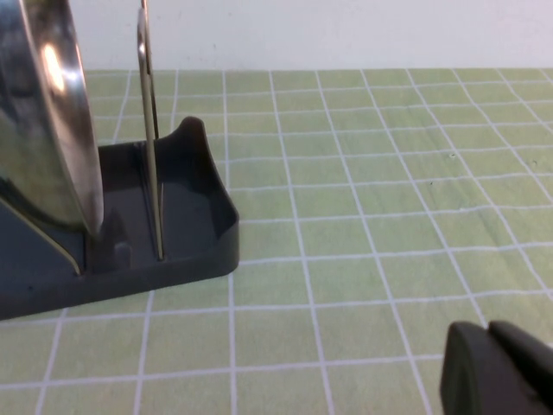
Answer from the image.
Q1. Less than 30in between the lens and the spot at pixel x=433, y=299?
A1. yes

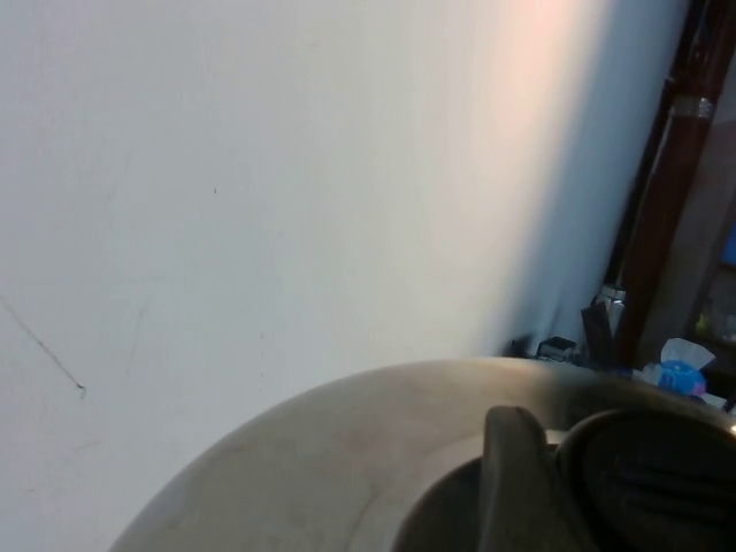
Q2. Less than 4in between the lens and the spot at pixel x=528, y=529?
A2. yes

